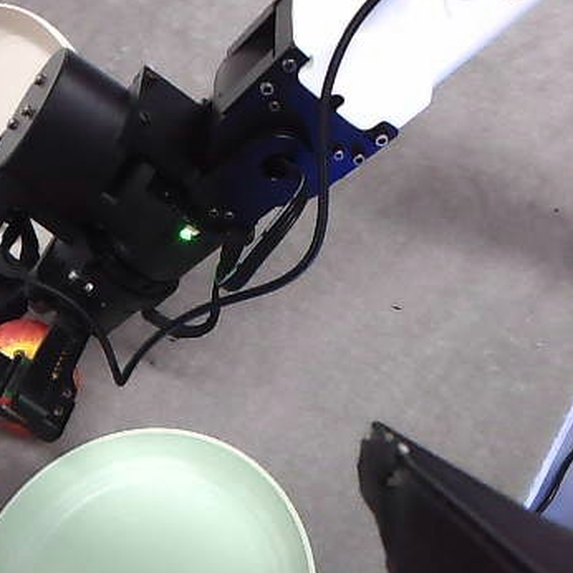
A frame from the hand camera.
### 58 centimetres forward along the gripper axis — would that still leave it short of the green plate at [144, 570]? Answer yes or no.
no

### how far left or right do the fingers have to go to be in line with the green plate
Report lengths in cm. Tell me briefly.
2.0 centimetres to the left, more or less.

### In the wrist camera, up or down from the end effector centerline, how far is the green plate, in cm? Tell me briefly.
Moving 23.9 centimetres down aligns it.

